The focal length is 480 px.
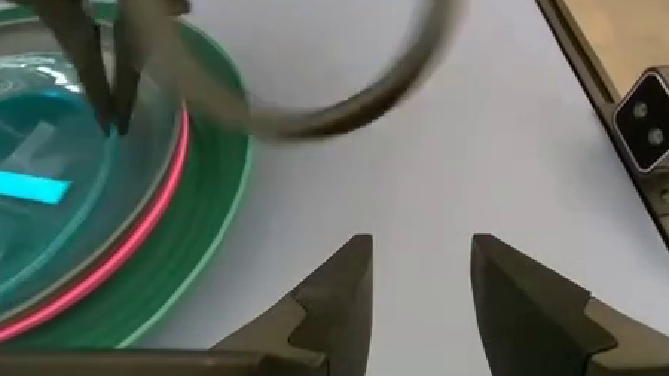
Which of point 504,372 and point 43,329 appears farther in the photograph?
point 43,329

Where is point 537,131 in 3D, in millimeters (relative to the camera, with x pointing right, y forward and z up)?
(120, 274, 33)

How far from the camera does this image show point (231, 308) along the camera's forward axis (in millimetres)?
232

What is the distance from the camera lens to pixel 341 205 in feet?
0.844

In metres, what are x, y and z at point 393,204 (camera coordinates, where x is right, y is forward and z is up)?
(0.032, 0.255, -0.009)

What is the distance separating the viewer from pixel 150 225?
0.224 meters

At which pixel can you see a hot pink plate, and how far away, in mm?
[161,189], 227 mm

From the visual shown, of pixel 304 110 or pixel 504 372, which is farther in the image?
pixel 304 110

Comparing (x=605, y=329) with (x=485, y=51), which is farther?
(x=485, y=51)

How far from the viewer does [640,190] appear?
24.8 centimetres

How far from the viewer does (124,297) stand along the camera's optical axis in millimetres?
221

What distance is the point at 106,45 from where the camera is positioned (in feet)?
0.760

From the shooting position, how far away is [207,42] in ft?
0.924

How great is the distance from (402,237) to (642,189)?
0.441 feet

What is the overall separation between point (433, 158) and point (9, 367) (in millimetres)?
246

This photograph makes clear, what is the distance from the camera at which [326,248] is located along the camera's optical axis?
0.803 ft

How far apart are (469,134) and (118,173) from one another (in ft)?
0.618

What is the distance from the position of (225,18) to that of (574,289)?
0.322 meters
